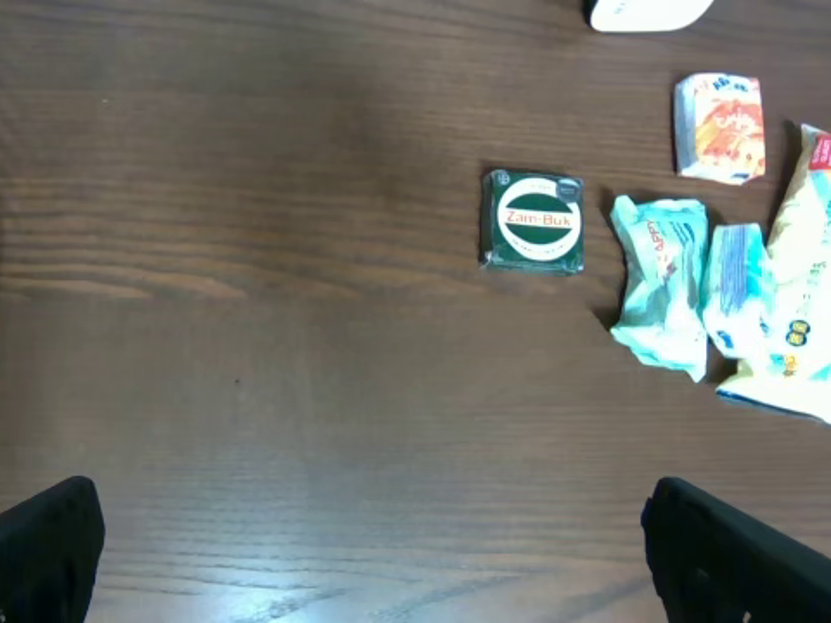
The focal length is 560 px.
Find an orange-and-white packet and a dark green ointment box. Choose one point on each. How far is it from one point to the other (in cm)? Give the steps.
Orange-and-white packet: pixel (719, 104), depth ≈ 39.1 cm
Dark green ointment box: pixel (530, 243), depth ≈ 36.5 cm
Gap across the image ≈ 17.4 cm
Depth gap = 39.1 - 36.5 = 2.6 cm
Total distance = √(gap across the image² + depth gap²) = √(17.4² + 2.6²) = 17.6 cm
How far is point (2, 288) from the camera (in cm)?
35.3
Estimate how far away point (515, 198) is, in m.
0.37
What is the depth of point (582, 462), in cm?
37.0
